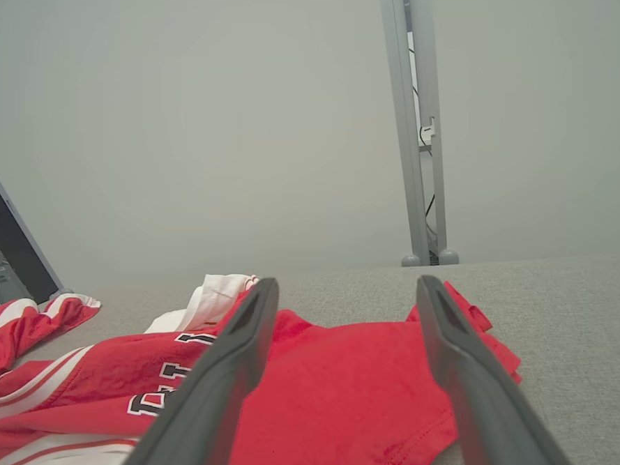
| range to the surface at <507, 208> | 60.5cm. |
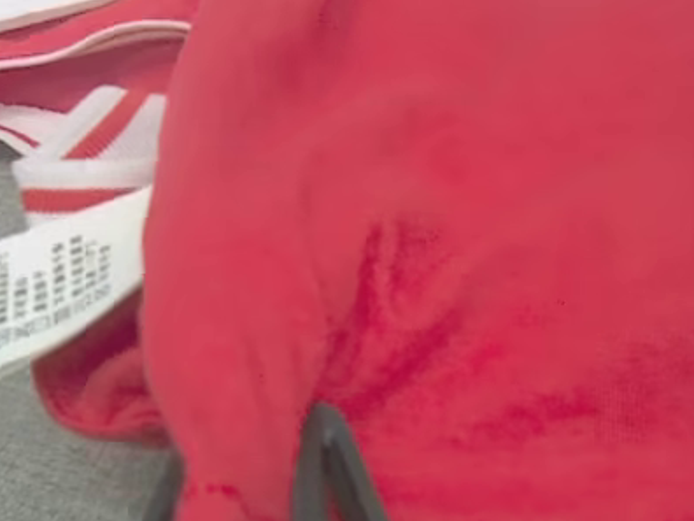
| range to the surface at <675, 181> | 15.1cm. |
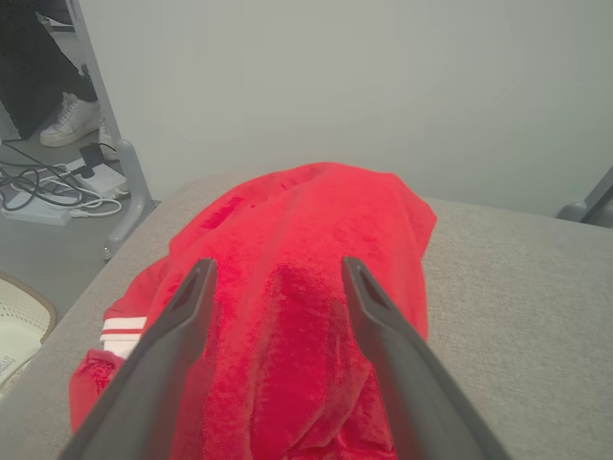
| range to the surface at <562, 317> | 24.8cm. |
